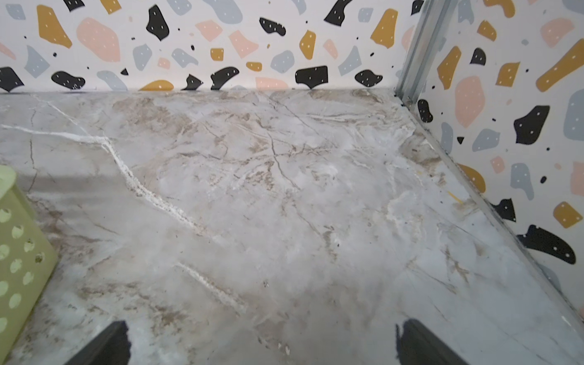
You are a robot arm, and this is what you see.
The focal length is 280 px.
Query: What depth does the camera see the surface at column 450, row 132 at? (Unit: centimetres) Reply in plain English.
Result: The surface at column 450, row 132 is at a depth of 44.0 centimeters.
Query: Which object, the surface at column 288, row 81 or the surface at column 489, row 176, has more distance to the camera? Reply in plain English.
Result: Out of the surface at column 288, row 81 and the surface at column 489, row 176, the one further from the camera is the surface at column 288, row 81.
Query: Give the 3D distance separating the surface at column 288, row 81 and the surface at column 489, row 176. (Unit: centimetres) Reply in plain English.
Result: Taking depth into account, the surface at column 288, row 81 and the surface at column 489, row 176 are 31.5 centimeters apart.
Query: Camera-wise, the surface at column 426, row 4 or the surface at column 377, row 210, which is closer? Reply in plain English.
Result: In the depth comparison of the surface at column 426, row 4 and the surface at column 377, row 210, the closer one is the surface at column 377, row 210.
